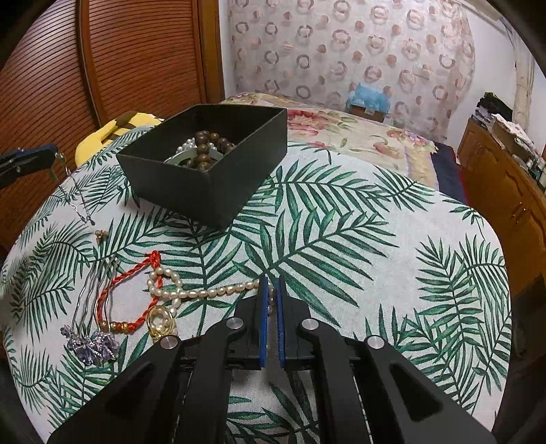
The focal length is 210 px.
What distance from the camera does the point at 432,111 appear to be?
1208 millimetres

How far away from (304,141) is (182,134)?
704 mm

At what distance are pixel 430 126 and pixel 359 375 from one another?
82.93 inches

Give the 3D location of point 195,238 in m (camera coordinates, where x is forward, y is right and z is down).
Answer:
(0.158, -0.060, 0.006)

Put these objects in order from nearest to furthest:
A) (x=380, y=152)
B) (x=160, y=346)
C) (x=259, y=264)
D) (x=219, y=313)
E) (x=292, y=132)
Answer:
(x=160, y=346)
(x=219, y=313)
(x=259, y=264)
(x=380, y=152)
(x=292, y=132)

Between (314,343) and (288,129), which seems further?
(288,129)

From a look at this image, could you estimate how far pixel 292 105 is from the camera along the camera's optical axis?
1146 mm

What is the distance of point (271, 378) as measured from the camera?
0.312 ft

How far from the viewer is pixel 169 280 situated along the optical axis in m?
0.14

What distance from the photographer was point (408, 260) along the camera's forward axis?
13.8cm

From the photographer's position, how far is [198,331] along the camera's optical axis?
11.3cm

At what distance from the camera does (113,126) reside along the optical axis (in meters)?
0.50

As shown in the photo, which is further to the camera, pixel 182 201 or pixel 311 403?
pixel 182 201

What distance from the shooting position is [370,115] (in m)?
1.39

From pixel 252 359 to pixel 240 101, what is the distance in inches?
53.74

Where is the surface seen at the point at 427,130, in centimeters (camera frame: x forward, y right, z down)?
(134.7, 140.0, -90.2)

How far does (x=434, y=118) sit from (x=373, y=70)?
2.257ft
